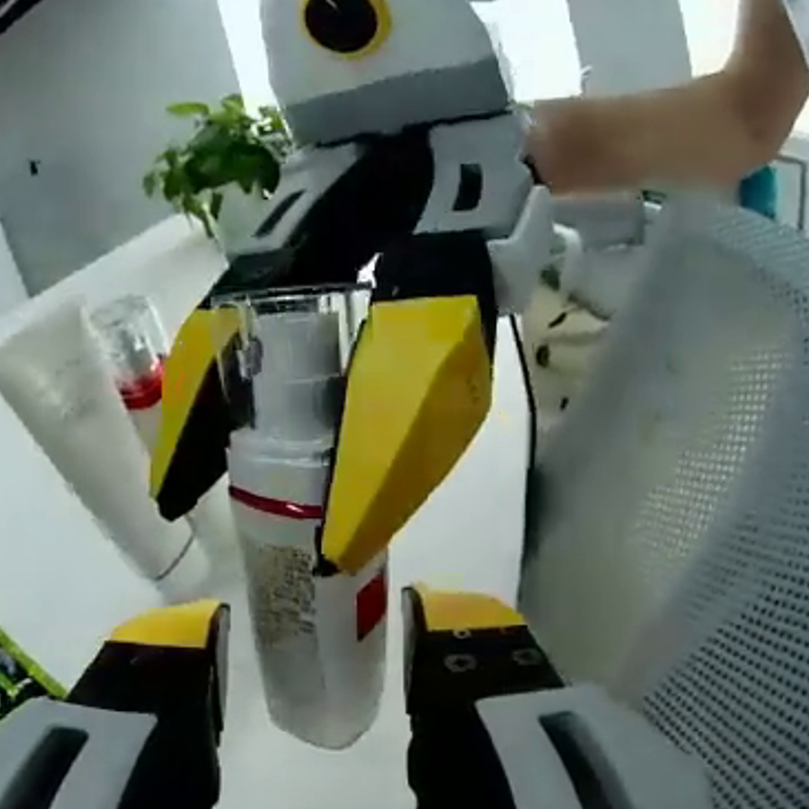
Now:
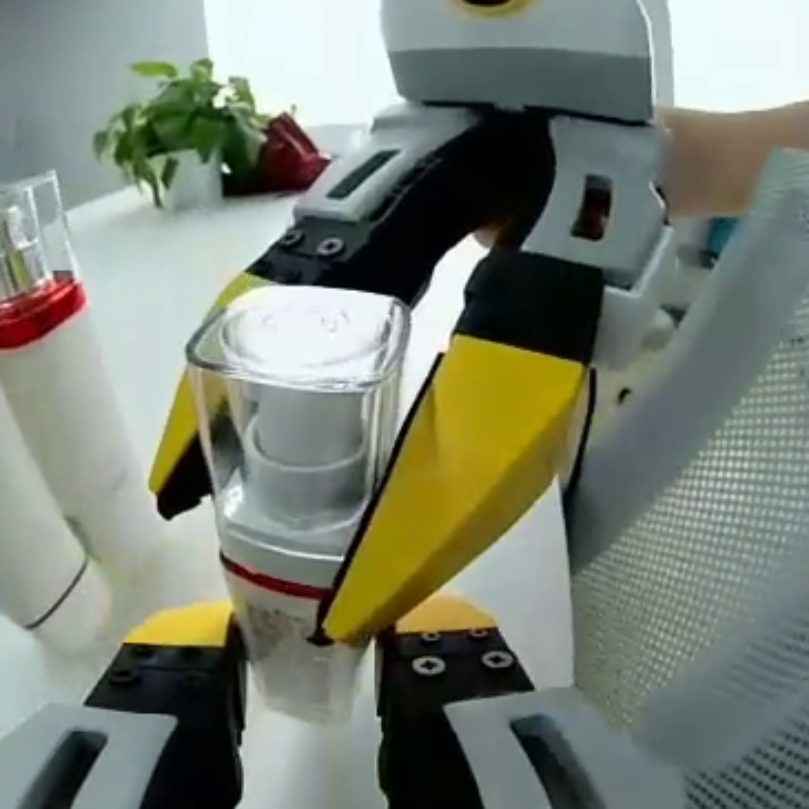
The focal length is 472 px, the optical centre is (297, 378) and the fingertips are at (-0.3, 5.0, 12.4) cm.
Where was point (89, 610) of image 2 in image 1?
[193, 571]
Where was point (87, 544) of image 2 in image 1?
[191, 527]
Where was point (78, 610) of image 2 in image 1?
[186, 570]
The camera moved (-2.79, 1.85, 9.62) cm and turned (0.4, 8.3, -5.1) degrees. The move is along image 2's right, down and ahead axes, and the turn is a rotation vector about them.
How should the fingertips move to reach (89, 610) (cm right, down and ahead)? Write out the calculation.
Match in image 1: (193, 571)
Lens distortion: too large to triangulate
Depth ≈ 15.8 cm
Right of the camera ≈ -8.3 cm
Down from the camera ≈ 9.2 cm
From the fingertips = (right, down, depth) - fingertips = (-8.3, 9.2, 15.8) - (-0.3, 5.0, 12.4) = (-8.0, 4.2, 3.4) cm
Between the fingers? no
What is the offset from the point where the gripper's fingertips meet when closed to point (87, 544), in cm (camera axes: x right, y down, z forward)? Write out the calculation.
Match in image 1: (191, 527)
Lens distortion: too large to triangulate
Depth ≈ 16.7 cm
Right of the camera ≈ -8.4 cm
Down from the camera ≈ 6.6 cm
From the fingertips = (right, down, depth) - fingertips = (-8.4, 6.6, 16.7) - (-0.3, 5.0, 12.4) = (-8.1, 1.6, 4.3) cm
Between the fingers? no
